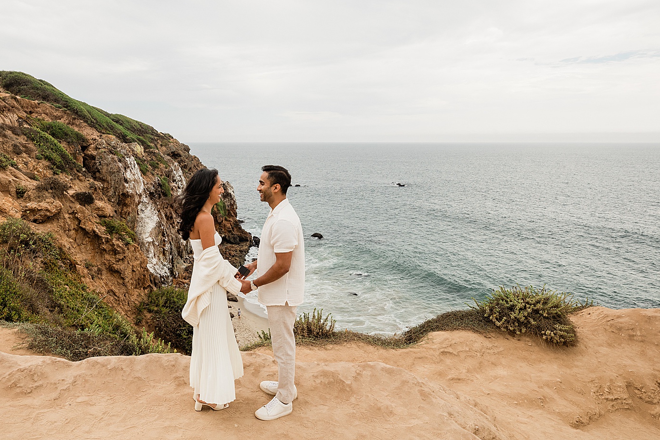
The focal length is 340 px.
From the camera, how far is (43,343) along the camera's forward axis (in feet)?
18.6

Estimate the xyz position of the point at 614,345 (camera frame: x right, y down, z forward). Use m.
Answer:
(7.51, 3.31, 8.94)

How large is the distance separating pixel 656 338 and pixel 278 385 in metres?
10.3

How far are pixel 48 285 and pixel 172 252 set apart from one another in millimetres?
11367

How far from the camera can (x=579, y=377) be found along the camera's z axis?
7701 millimetres

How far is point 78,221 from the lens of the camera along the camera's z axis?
11.6 m

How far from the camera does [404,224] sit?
144 feet

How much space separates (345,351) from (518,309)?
5.12 meters

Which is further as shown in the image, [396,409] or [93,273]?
[93,273]

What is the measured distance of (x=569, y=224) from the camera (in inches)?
1667

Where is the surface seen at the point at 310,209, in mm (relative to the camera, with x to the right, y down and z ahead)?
(-3009, -1596, 53524)

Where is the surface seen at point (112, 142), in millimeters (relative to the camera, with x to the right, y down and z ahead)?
(-11663, -4157, 18131)

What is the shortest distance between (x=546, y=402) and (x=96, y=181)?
18.4 meters

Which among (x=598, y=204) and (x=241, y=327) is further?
(x=598, y=204)

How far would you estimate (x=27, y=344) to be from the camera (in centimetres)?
557

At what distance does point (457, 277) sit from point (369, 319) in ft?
32.4

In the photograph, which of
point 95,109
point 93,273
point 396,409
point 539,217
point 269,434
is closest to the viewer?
point 269,434

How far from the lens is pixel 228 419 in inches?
155

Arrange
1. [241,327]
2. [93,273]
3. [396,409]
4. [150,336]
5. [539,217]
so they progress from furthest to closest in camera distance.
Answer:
[539,217], [241,327], [93,273], [150,336], [396,409]

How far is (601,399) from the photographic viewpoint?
707 centimetres

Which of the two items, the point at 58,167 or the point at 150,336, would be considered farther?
the point at 58,167

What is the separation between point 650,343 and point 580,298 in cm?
1777

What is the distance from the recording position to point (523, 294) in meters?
9.89
